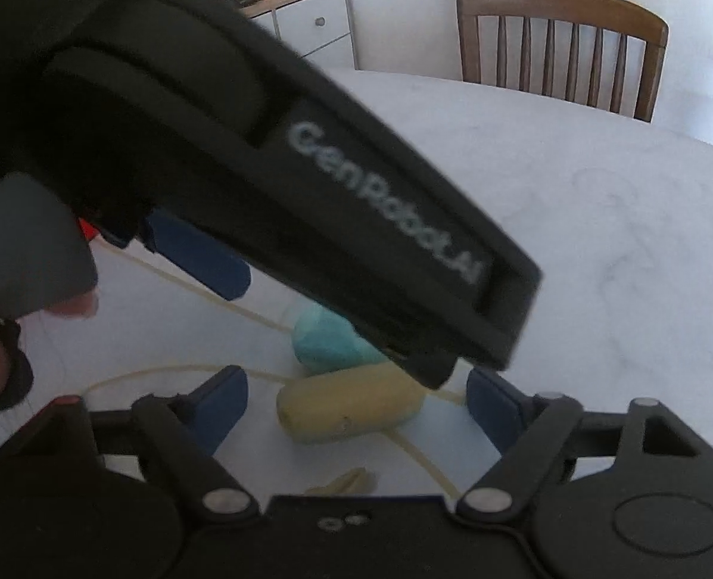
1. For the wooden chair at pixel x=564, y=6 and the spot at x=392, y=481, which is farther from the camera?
The wooden chair at pixel x=564, y=6
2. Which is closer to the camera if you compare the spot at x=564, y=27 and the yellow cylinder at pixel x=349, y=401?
The yellow cylinder at pixel x=349, y=401
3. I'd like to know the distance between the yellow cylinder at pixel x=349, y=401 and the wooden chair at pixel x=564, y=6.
36.5 in
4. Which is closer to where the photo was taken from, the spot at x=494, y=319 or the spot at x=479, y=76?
The spot at x=494, y=319
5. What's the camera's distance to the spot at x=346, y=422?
5.8 in
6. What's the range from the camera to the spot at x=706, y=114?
28.6 in
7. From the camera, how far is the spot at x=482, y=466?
5.6 in
